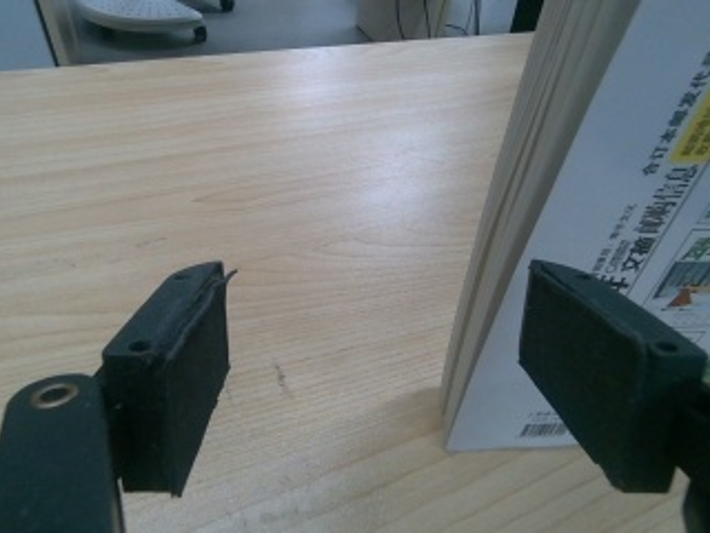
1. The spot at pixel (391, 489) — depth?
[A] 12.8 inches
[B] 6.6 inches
B
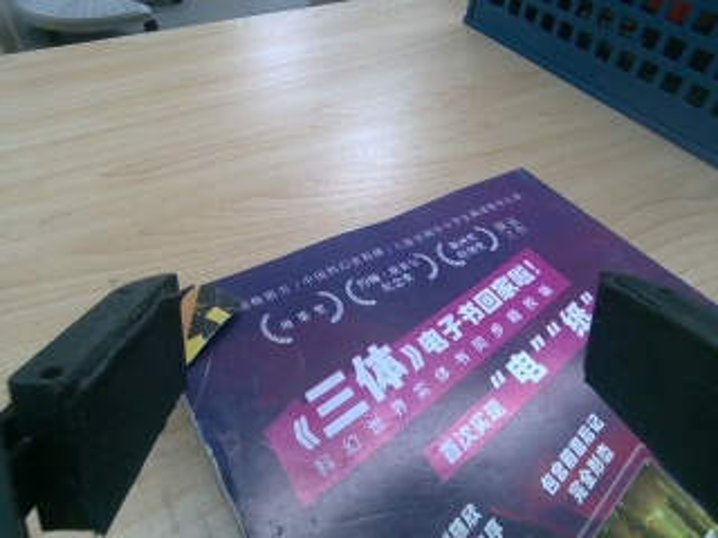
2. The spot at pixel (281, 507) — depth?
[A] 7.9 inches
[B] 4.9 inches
B
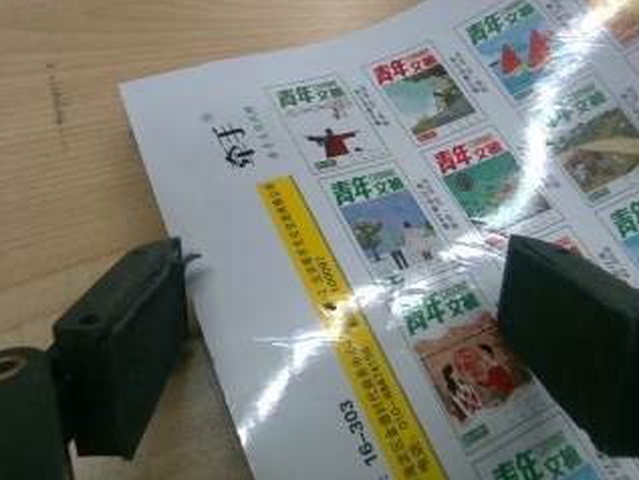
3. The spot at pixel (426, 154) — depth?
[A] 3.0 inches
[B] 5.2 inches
B
